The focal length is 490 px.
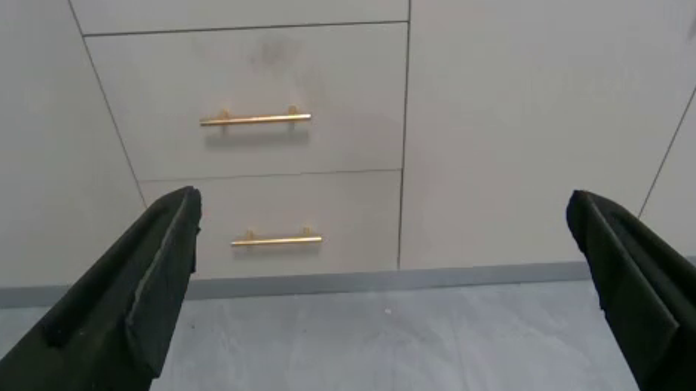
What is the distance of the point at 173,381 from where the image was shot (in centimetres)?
83.3

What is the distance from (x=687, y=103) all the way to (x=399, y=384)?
0.659m

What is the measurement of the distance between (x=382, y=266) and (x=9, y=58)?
0.690 meters

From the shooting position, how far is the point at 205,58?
2.179 feet

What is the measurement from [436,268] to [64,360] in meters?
0.960

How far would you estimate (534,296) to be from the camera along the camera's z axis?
92.2cm

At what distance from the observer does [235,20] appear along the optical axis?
636mm

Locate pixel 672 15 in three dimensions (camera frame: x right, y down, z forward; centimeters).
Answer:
(45.6, -25.3, 68.2)

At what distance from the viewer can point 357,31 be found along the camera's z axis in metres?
0.659

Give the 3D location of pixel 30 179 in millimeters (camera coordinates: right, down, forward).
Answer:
(-508, -26, 778)

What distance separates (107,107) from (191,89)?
0.125 metres

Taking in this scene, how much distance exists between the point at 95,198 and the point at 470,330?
68.9 centimetres

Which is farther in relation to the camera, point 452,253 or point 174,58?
point 452,253

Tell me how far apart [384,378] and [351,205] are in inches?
11.86

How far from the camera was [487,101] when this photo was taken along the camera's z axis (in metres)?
0.746

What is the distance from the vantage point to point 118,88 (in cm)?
68.3

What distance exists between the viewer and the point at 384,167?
31.85 inches

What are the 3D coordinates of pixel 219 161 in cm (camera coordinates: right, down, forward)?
(-20.4, -5.4, 77.4)

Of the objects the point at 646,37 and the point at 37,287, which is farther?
the point at 37,287

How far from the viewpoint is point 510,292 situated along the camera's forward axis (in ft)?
3.051
